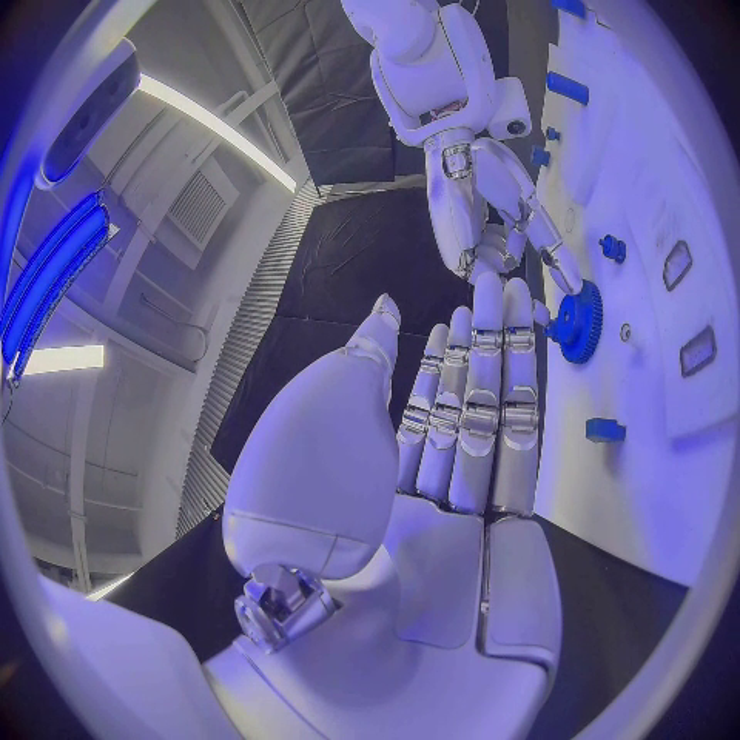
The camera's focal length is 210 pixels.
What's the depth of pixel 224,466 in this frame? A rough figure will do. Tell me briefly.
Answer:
The distance between the lens and pixel 224,466 is 90 centimetres.
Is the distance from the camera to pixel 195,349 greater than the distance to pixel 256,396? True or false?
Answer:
True
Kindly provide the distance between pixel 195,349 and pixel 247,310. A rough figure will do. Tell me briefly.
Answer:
A string stretched from pixel 195,349 to pixel 247,310 would measure 66 centimetres.
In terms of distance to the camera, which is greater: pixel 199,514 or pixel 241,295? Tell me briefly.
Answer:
Between pixel 241,295 and pixel 199,514, the one that lies farther from the camera is pixel 241,295.
